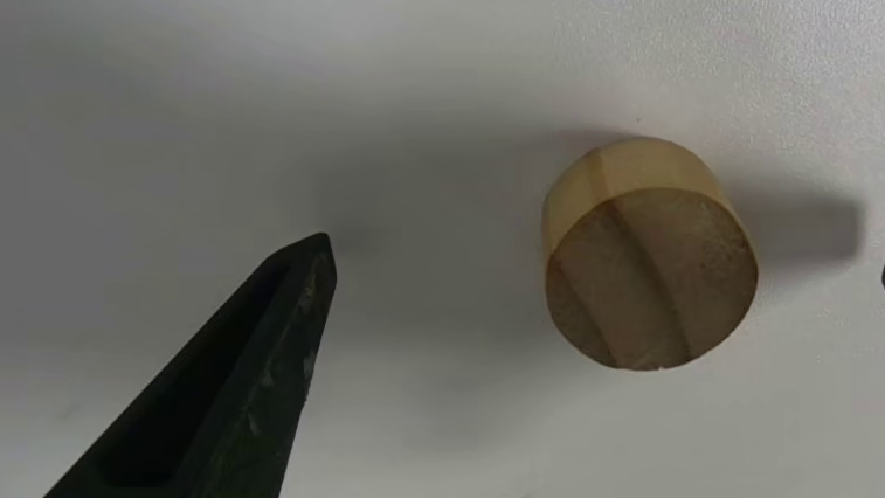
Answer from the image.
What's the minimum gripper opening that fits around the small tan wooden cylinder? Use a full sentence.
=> To fit around the small tan wooden cylinder, the fingers should spread 3.1cm.
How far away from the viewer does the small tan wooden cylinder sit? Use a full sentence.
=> In camera coordinates, the small tan wooden cylinder has a depth of 11.3cm.
